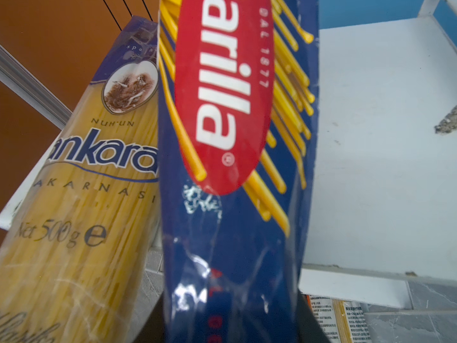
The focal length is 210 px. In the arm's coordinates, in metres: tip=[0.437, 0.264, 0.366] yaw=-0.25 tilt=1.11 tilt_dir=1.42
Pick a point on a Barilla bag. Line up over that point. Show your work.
Barilla bag: pixel (237, 38)
Going straight down, the gripper lands at: (243, 279)
Error right in the picture ≈ 0.015 m, ignoring height (the point only appears left of the landing spot because of the viewpoint)
Error up in the picture ≈ 0.048 m
Picture right, in the arm's axes = (cos(yaw), sin(yaw)) = (cos(-0.25), sin(-0.25)) = (0.969, -0.247)
Picture up, in the arm's axes = (-sin(yaw), cos(yaw)) = (0.247, 0.969)
Move = error right × picture right + error up × picture up = 0.015 × (0.969, -0.247) + 0.048 × (0.247, 0.969) = (0.026, 0.043) m
New position = tip + move = (0.437, 0.264) + (0.026, 0.043) = (0.463, 0.307) m
Length of the move = √(0.026² + 0.043²) = 0.050 m
Already lined up (within 0.02 m)? 0.050 ≥ 0.02, so no
